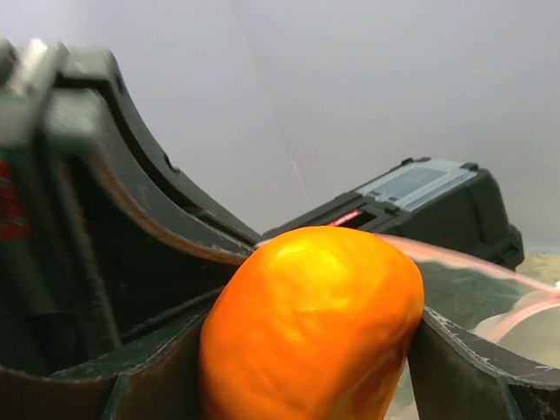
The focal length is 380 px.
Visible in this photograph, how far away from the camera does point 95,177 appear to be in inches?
3.55

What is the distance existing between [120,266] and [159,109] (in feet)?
2.262

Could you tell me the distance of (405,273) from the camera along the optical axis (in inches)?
4.03

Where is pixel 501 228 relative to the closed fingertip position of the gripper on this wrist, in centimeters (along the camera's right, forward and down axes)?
(25.3, 28.4, -1.5)

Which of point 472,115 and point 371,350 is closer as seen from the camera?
point 371,350

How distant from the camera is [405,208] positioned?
425mm

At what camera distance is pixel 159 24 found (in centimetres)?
75.3

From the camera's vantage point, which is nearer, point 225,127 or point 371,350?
point 371,350

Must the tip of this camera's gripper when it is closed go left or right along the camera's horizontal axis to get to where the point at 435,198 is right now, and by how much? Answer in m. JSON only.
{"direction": "right", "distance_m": 0.165}

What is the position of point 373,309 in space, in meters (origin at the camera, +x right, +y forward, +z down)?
(0.023, 0.093, 0.025)

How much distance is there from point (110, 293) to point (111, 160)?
47 millimetres

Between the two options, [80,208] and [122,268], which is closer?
[80,208]

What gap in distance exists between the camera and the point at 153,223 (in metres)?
0.107

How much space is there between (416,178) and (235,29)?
57.9cm

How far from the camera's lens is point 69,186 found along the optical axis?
0.287ft

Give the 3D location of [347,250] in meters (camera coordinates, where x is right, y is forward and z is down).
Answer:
(0.019, 0.103, 0.011)

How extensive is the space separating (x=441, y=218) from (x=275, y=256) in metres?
0.361

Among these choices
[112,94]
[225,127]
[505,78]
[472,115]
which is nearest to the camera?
[112,94]

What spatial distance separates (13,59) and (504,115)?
0.597 metres

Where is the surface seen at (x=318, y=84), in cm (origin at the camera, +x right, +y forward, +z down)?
(8.1, 77.1, -25.5)

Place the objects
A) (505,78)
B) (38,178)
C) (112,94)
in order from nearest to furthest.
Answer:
(38,178), (112,94), (505,78)

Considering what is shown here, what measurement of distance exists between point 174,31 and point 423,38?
1.580ft

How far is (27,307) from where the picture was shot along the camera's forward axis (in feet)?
0.321

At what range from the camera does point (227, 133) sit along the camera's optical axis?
33.13 inches

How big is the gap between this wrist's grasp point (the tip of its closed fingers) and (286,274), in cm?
5.2

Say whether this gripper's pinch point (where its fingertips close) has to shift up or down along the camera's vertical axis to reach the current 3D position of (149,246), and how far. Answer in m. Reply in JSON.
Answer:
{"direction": "up", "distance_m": 0.026}

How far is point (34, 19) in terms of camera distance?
641mm
